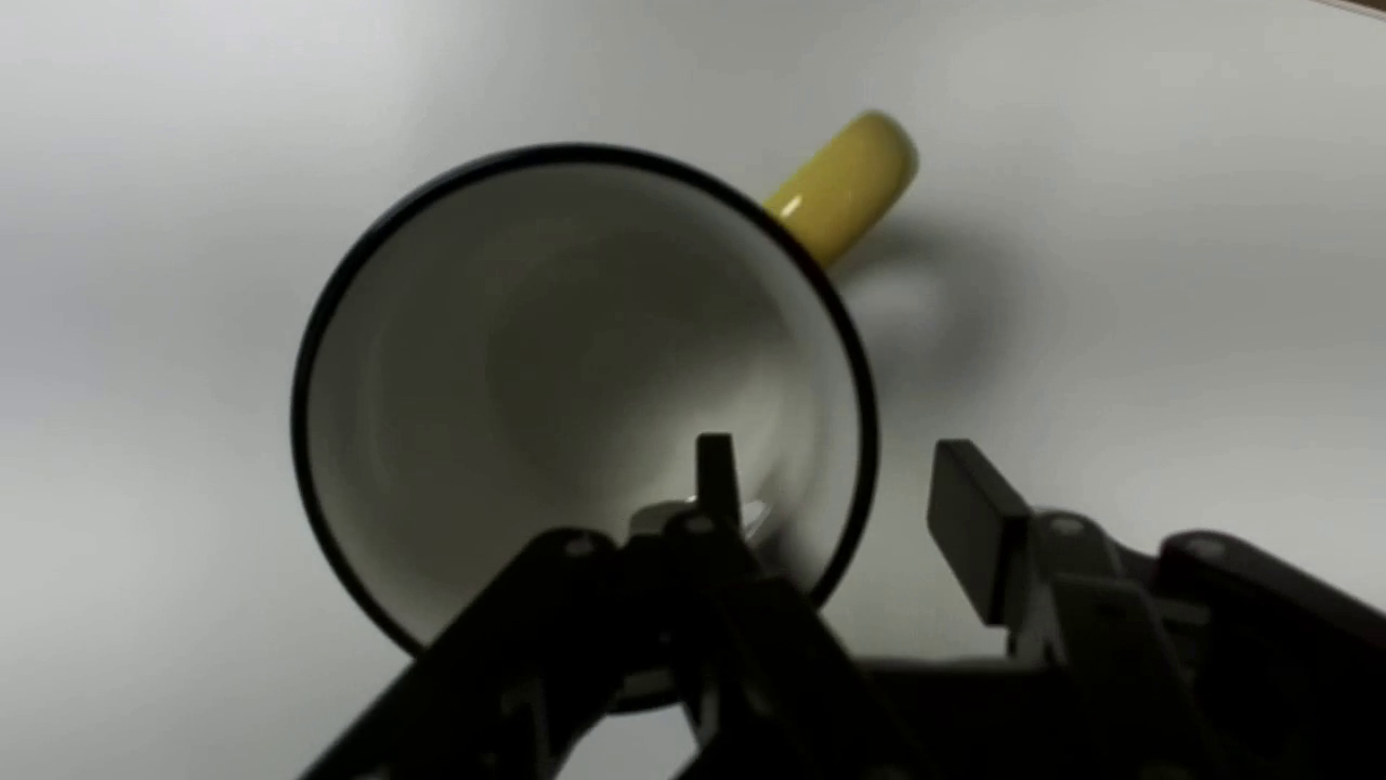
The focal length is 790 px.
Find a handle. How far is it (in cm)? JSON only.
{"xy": [853, 177], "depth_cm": 16.1}
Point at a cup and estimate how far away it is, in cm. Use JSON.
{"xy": [579, 312], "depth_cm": 20.5}
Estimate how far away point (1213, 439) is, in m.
0.228
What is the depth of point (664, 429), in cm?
21.3
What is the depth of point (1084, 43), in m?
0.209
